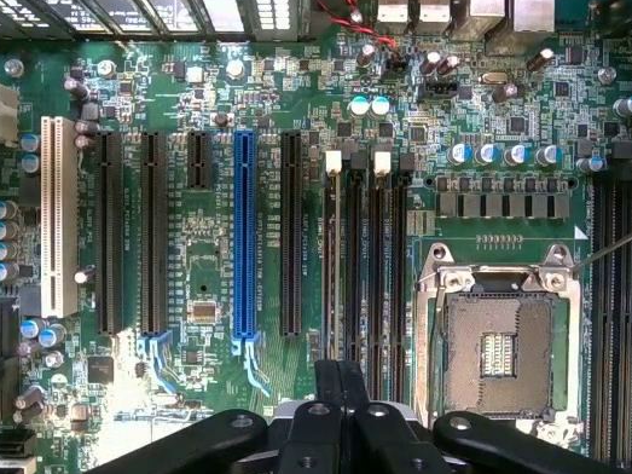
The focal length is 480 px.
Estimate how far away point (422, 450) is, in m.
0.089
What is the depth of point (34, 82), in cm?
21.4
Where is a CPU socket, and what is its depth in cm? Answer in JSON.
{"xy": [500, 348], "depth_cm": 21.7}
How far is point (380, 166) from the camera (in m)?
0.198
